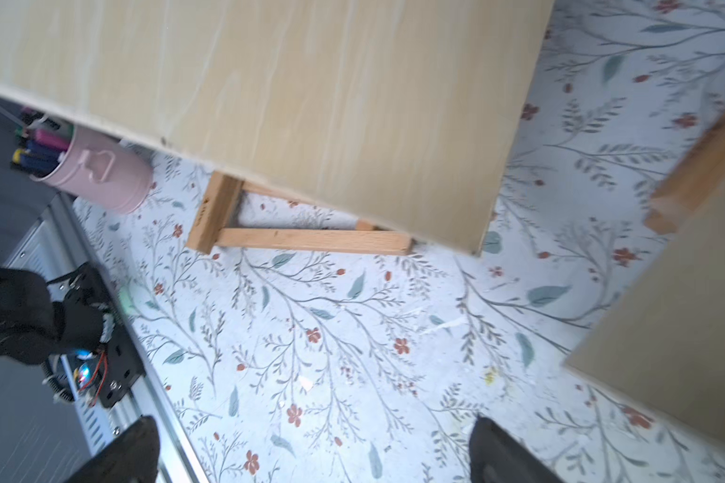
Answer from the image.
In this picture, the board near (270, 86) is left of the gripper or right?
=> Left, that's it.
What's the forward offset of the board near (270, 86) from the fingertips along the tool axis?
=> That'd be 71 millimeters.
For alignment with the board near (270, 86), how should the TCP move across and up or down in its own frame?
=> Move the gripper 19 millimeters to the left and 88 millimeters up.
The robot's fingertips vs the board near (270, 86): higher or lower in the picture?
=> The robot's fingertips are lower in the picture.
